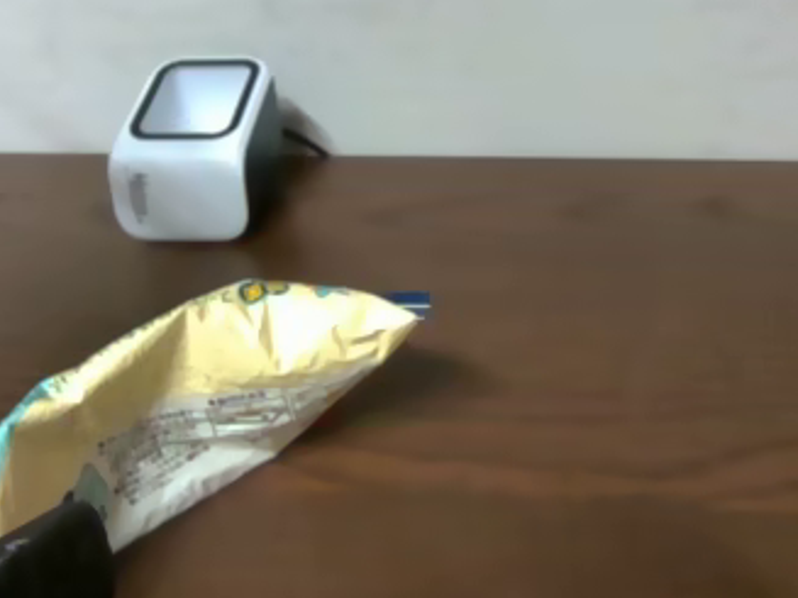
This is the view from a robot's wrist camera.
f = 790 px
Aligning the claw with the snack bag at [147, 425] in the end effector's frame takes 12.5 cm left and 9.4 cm down.
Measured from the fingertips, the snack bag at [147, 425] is 22.5 cm away.
